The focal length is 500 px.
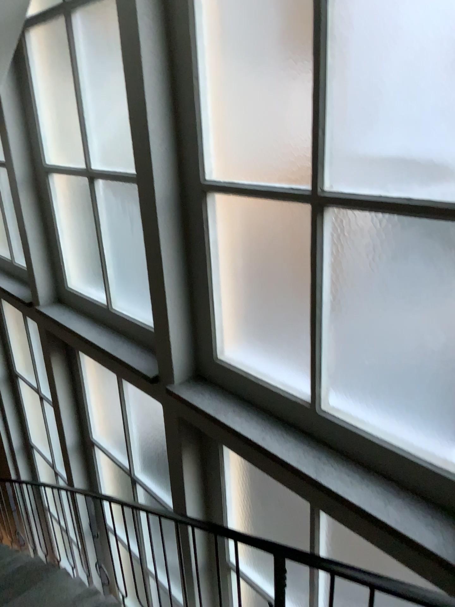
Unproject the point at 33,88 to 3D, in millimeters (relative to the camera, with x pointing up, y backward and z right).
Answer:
(1365, -3289, -1262)

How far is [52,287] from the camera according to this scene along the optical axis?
3740 mm

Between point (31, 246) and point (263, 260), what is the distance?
2.27 metres

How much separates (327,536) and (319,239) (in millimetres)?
1283

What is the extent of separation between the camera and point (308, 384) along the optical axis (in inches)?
80.0

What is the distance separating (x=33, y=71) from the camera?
3.36m

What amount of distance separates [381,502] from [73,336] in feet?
7.45

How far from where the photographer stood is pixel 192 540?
232cm

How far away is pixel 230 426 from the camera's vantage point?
7.02 ft

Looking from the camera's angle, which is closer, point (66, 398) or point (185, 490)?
point (185, 490)

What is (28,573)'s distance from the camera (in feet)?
14.8

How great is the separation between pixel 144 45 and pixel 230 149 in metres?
0.55

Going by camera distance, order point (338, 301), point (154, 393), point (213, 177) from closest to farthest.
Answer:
point (338, 301), point (213, 177), point (154, 393)

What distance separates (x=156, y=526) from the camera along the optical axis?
259 centimetres

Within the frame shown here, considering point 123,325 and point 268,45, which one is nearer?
point 268,45

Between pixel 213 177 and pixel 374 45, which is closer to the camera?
pixel 374 45

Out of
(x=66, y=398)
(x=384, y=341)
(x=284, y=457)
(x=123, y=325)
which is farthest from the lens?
(x=66, y=398)

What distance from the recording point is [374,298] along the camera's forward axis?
1.66 metres

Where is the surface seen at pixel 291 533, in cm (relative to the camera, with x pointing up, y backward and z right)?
(-107, -229, 30)

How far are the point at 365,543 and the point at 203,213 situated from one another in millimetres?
1502

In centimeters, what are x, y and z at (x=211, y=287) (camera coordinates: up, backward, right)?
(5, -233, -7)

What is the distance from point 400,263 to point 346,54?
2.13 ft

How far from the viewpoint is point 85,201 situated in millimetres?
3338
